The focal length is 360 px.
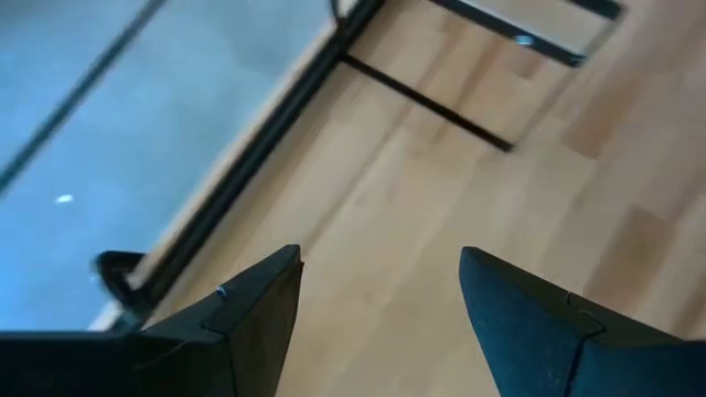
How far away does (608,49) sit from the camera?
0.36m

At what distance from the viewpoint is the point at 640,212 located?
31.9 centimetres

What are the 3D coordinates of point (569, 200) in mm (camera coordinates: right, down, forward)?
(199, -1, 329)

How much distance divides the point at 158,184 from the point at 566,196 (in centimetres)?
134.8

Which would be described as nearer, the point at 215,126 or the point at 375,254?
the point at 375,254

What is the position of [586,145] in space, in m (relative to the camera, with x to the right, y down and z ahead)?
(0.221, -0.054, 0.339)

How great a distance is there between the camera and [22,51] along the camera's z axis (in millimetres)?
1529

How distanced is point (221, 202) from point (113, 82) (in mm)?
1461

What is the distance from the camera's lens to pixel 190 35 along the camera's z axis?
1.45 m

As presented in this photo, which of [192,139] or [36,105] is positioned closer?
[192,139]

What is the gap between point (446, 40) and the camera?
0.38 m

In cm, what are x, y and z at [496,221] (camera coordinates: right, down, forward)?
(13.2, 1.9, 33.2)

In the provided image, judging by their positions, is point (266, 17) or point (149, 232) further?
point (266, 17)

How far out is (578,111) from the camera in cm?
34.8

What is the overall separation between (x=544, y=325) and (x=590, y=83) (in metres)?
0.38

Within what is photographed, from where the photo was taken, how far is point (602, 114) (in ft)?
1.13

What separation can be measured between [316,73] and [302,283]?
0.22 meters

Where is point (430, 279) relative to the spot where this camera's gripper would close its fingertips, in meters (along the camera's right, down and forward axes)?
(0.059, 0.052, 0.216)

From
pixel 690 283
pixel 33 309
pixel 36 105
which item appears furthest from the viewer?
pixel 36 105

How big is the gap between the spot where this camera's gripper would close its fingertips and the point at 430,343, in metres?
0.24

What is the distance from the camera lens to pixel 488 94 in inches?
14.28

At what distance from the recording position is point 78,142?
1.40 m

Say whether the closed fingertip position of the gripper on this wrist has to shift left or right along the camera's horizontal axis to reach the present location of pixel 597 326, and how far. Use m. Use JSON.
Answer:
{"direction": "right", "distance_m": 0.032}

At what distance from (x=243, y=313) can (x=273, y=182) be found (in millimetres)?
311

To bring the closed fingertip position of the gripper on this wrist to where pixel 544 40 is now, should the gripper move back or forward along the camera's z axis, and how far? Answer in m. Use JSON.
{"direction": "forward", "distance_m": 0.105}

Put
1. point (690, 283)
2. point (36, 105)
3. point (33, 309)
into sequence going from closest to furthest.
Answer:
point (690, 283), point (33, 309), point (36, 105)

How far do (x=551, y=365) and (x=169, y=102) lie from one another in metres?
1.58
